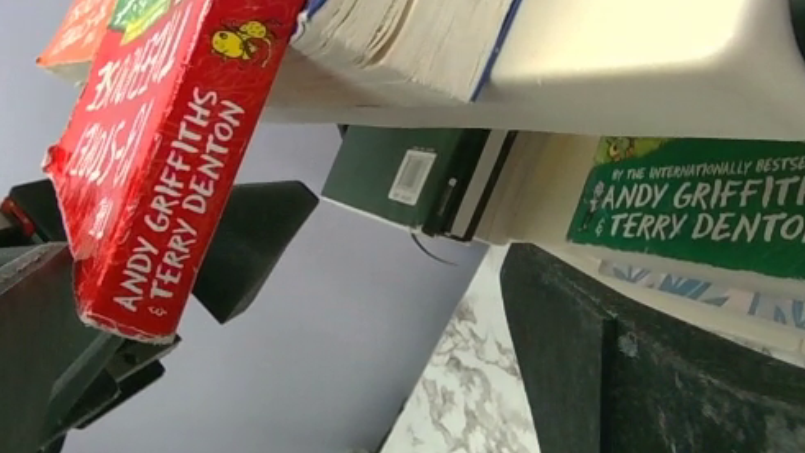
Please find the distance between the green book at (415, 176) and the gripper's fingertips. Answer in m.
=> 0.270 meters
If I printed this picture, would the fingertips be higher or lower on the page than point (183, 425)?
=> higher
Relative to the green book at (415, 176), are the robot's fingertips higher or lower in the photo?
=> lower
